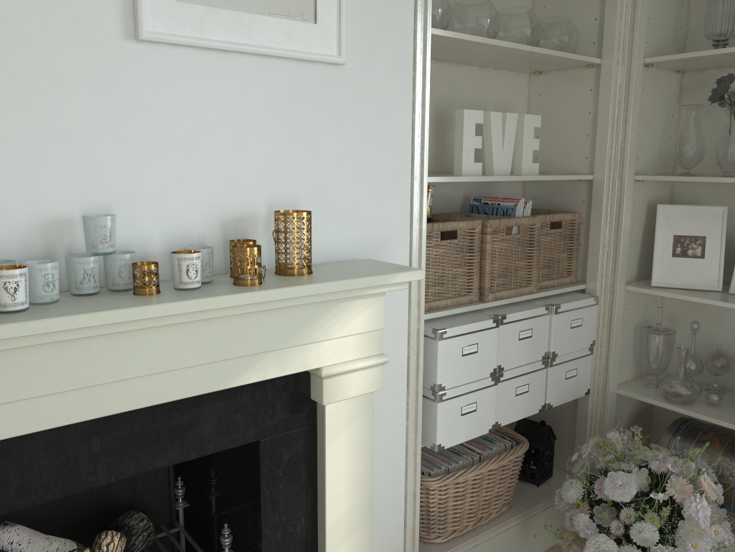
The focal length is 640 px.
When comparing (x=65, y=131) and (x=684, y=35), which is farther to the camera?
(x=684, y=35)

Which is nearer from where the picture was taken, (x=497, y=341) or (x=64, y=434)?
(x=64, y=434)

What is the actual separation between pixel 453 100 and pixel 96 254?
1.51 meters

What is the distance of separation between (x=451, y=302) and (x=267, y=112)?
2.88 feet

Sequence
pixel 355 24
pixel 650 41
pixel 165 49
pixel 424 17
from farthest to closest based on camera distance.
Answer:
pixel 650 41 > pixel 424 17 > pixel 355 24 > pixel 165 49

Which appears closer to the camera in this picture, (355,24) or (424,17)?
(355,24)

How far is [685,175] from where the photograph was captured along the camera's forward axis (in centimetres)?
232

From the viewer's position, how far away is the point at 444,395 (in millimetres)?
1893

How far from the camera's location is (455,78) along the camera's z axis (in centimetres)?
230

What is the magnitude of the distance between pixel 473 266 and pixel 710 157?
1.11 metres

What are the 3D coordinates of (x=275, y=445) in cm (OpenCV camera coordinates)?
(-21, 38, 145)

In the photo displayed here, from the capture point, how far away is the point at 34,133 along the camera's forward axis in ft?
3.81

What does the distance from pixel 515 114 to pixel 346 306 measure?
109 cm

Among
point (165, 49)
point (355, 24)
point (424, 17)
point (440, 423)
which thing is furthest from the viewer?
point (440, 423)

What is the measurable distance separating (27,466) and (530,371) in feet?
5.07

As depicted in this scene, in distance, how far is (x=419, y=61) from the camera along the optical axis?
1688mm

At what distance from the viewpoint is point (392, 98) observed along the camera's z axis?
5.43 feet

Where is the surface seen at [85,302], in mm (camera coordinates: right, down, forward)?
(-495, 47, 1118)

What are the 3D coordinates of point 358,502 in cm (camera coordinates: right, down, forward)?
(-2, 56, 158)

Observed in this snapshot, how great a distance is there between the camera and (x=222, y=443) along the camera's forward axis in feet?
4.46

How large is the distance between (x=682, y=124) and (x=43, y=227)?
2.14 meters

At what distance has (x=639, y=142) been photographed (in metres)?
2.35

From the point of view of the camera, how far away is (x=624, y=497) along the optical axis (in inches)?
71.1
